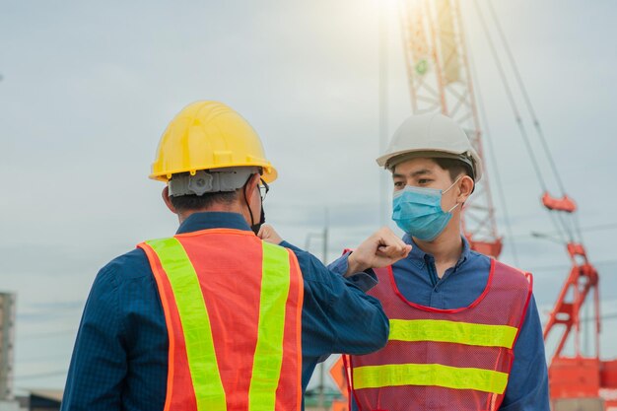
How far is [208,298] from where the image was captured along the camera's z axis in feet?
8.71

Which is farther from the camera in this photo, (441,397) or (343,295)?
(441,397)

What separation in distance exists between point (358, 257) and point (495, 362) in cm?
83

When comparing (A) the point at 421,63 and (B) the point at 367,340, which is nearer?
(B) the point at 367,340

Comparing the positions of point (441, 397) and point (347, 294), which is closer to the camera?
point (347, 294)

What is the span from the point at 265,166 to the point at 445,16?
31.9 meters

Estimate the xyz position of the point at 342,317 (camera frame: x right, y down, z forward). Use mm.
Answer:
(112, 371, 2953)

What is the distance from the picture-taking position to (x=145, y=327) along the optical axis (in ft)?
8.62

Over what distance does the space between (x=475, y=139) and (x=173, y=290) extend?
32.3 metres

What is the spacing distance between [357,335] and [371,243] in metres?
0.49

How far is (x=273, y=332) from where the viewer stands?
2.74m

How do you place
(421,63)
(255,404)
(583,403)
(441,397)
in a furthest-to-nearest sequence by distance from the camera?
(421,63)
(583,403)
(441,397)
(255,404)

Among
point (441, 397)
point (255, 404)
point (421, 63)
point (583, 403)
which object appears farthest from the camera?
point (421, 63)

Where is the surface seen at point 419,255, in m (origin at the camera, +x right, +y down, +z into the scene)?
(0.49, 0.22, 3.94)

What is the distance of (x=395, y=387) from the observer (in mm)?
3723

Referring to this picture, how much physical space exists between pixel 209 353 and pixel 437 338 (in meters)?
1.39

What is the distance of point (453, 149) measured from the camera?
3.92m

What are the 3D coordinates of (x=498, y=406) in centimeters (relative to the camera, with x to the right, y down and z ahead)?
(80, 84, 376)

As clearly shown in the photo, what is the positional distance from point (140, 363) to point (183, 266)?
311 millimetres

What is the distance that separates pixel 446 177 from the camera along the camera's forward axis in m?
3.96

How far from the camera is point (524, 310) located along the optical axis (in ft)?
12.6

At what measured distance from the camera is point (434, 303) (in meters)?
3.81

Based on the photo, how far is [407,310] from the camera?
12.4 feet
